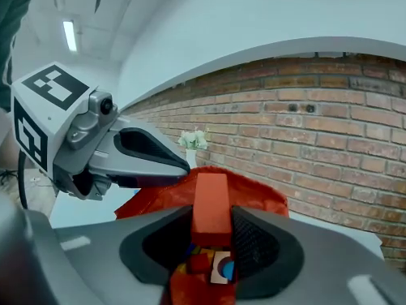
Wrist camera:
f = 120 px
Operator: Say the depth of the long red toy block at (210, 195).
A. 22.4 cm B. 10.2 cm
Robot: B.
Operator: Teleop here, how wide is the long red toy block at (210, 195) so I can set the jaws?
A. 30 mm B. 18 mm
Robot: A.
